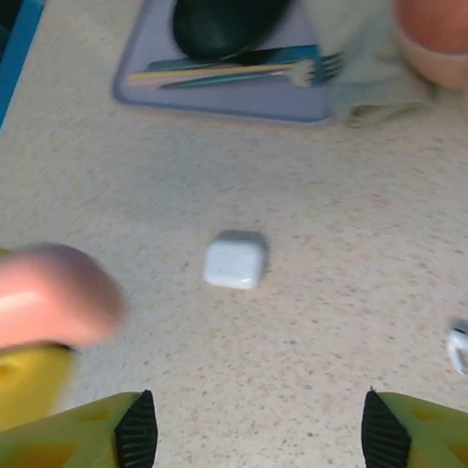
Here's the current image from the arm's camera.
If only the gripper can be moved, which way, left or right, should it go in the camera image to line up with the white earbuds at column 460, row 345?
right
If this photo were printed and then turned round through a half circle, which side would the white earbuds at column 460, row 345 be on, left or right?
left
